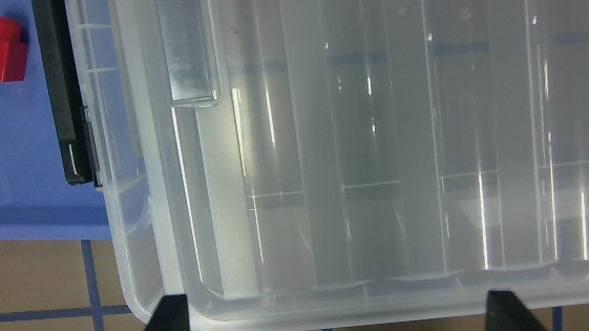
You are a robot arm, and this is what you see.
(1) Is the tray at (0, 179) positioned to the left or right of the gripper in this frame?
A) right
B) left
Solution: B
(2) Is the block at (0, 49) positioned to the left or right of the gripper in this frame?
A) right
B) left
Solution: B
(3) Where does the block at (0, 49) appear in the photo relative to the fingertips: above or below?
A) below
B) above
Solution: B
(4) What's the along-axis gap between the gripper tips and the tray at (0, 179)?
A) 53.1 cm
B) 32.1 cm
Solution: B
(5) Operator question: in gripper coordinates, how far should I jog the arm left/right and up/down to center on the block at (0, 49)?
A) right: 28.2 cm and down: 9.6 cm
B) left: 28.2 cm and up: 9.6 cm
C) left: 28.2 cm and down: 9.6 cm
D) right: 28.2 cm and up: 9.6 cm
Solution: B
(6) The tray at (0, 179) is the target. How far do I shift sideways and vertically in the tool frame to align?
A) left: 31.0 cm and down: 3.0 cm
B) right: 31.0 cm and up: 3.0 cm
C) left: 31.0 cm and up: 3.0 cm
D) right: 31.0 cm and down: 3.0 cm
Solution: A
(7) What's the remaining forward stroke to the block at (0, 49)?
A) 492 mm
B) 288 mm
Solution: B
